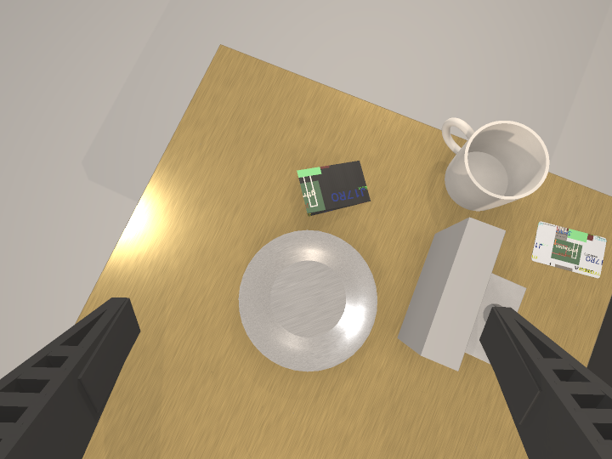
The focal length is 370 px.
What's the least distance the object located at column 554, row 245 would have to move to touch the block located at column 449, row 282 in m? 0.088
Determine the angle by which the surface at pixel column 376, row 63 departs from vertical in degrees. 90
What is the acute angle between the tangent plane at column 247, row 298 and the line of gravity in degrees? 62
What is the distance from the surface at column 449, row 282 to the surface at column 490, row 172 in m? 0.212
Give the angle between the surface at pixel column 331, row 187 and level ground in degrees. 15
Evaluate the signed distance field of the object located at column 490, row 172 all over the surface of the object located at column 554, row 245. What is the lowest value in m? 0.054
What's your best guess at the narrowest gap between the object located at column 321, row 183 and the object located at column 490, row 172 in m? 0.103
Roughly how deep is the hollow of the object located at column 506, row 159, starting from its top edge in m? 0.080
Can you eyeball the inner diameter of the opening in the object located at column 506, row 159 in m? 0.086
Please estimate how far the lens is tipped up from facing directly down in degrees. 9
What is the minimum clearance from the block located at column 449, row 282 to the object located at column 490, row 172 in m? 0.043
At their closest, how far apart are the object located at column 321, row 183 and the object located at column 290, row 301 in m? 0.022
